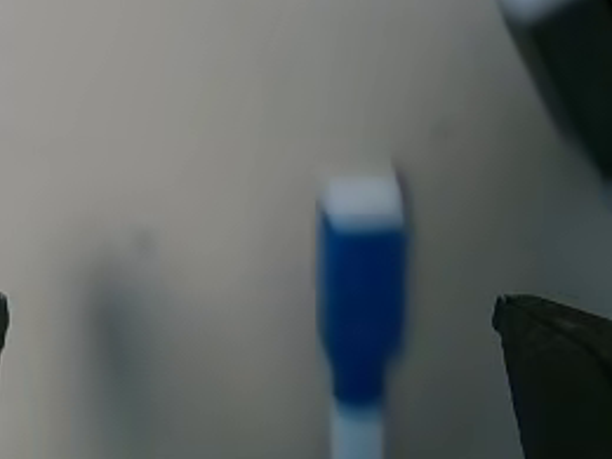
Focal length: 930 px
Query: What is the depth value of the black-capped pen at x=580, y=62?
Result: 6.2 in.
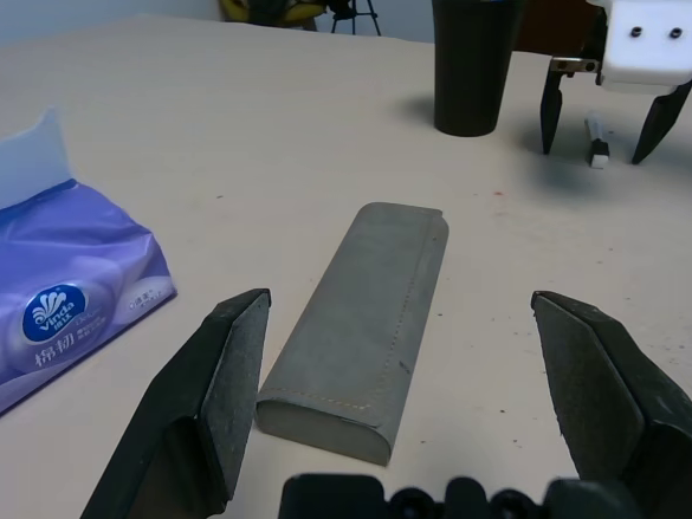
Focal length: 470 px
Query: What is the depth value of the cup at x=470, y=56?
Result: 14.7 in.
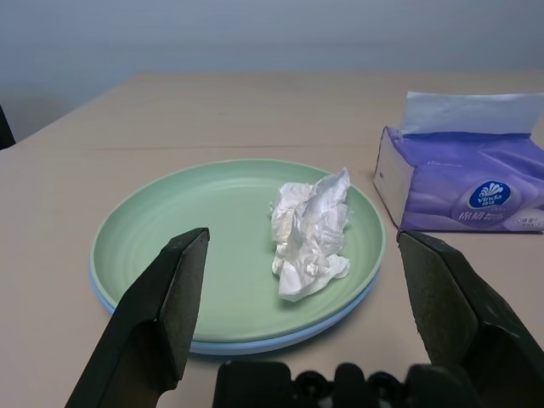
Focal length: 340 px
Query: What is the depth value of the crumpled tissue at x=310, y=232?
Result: 7.4 in.
